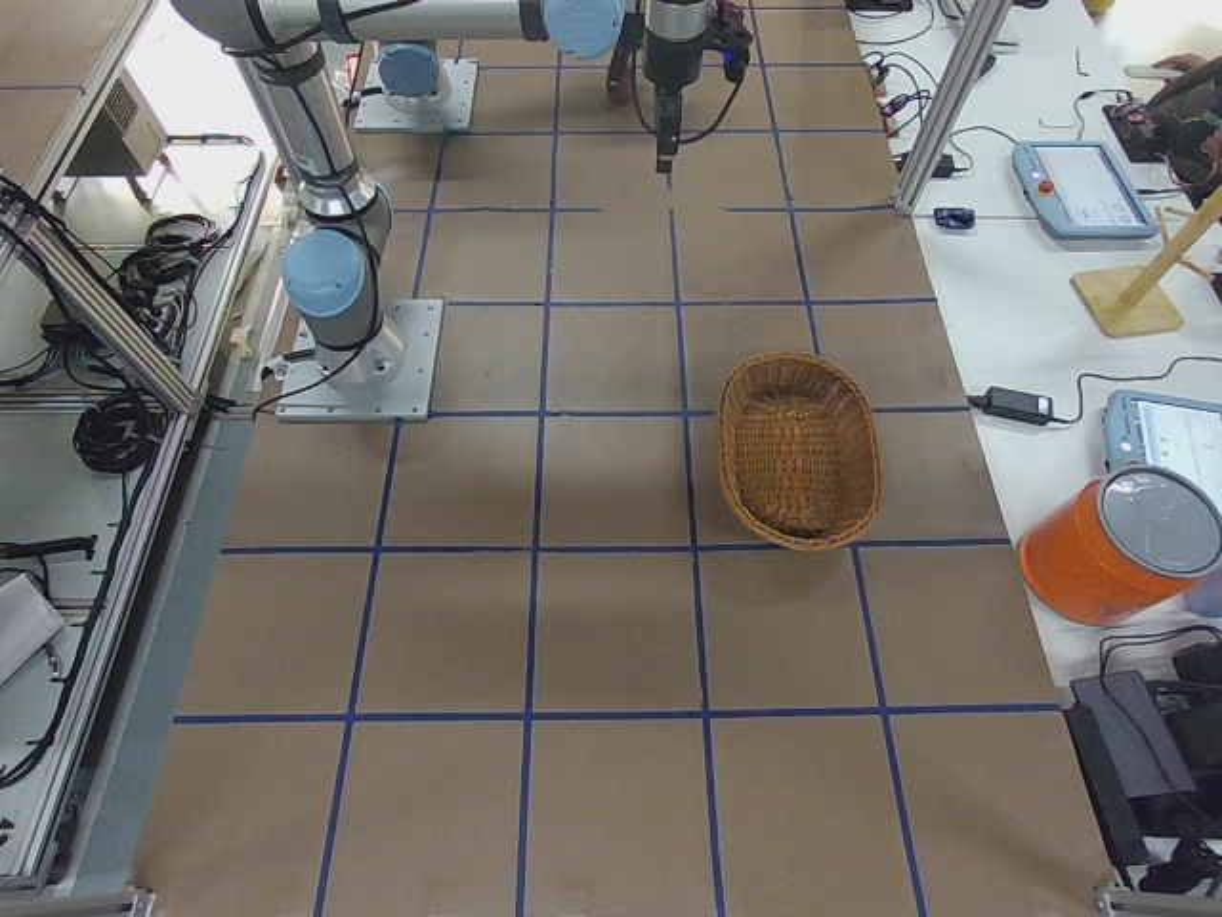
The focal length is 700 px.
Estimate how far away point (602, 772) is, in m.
0.91
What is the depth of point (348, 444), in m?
1.16
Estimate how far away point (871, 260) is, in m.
1.35
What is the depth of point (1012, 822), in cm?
87.9
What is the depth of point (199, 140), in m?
2.50
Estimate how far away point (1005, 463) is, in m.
1.22
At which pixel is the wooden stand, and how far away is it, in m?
(1125, 300), 1.369 m
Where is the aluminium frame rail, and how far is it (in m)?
(976, 41), 1.102 m
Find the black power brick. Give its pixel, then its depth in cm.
(995, 400), 126.6 cm
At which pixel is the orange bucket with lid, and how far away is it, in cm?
(1125, 543), 91.9 cm
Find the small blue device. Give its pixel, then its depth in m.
(949, 216), 1.495 m
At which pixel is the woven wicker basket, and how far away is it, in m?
(799, 432), 1.141 m
